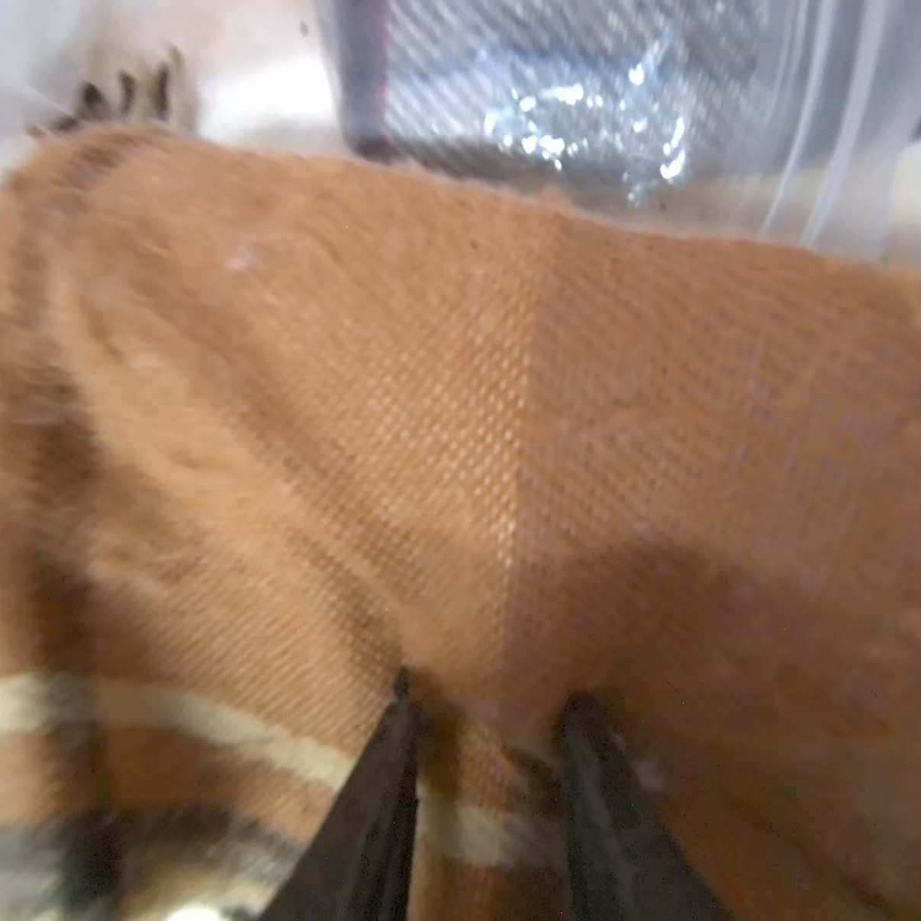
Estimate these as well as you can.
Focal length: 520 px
Q1. tell me up or down in the wrist image to point at the brown striped scarf at column 331, row 420
Reply in plain English.
A1. For the fingers to point right at the brown striped scarf at column 331, row 420, the wrist-cam view says move up.

Q2. Determine the axial distance between the fingertips and the brown striped scarf at column 331, row 420. Report lengths in metres. Reply in plain English.
A2. The along-axis distance from the fingertips to the brown striped scarf at column 331, row 420 works out to 0.018 meters.

Q3. How far do I shift left or right to line up with the brown striped scarf at column 331, row 420 in metres? Reply in plain English.
A3. Seen from the wrist camera, the brown striped scarf at column 331, row 420 is offset from the fingertips by 0.026 meters left.

